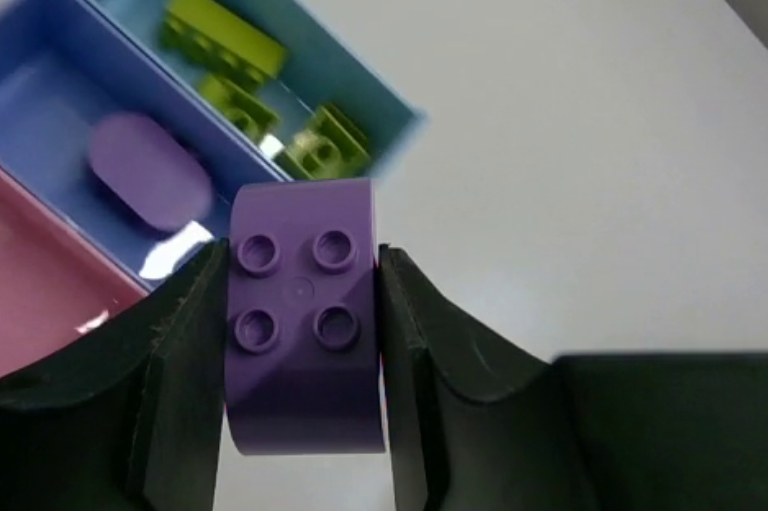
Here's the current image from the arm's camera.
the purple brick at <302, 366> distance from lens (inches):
5.1
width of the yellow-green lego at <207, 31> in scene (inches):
1.2
